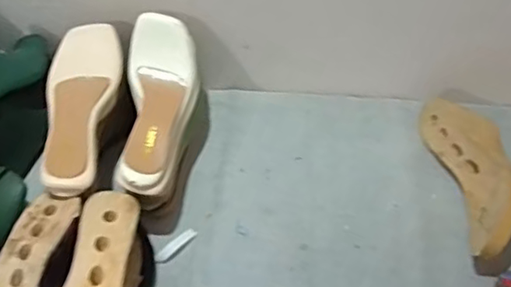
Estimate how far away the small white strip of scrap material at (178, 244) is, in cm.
74.1
